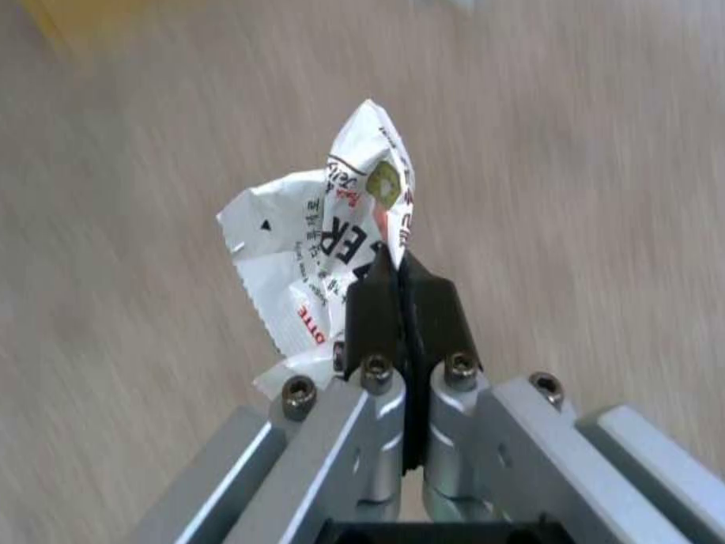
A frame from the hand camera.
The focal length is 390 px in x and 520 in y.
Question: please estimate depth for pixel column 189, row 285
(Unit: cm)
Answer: 32.4 cm

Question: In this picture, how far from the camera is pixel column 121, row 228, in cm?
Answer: 35.7 cm

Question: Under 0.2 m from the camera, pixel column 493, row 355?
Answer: no

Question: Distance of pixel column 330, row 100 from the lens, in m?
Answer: 0.389 m

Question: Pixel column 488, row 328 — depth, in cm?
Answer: 28.0 cm

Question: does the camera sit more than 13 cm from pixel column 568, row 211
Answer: yes

